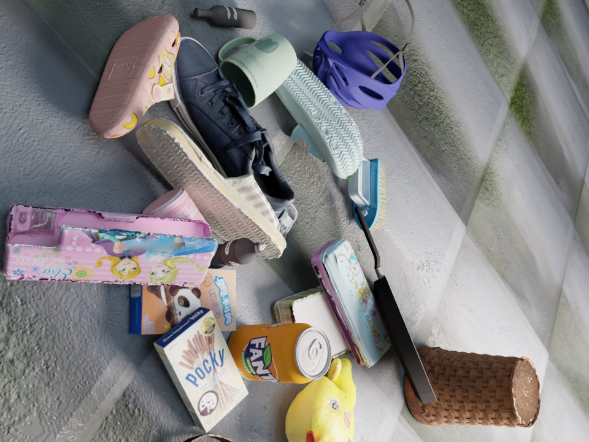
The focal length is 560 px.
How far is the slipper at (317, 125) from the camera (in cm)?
96.4
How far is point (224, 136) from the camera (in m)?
0.75
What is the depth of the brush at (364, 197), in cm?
104.2
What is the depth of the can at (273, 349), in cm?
78.1
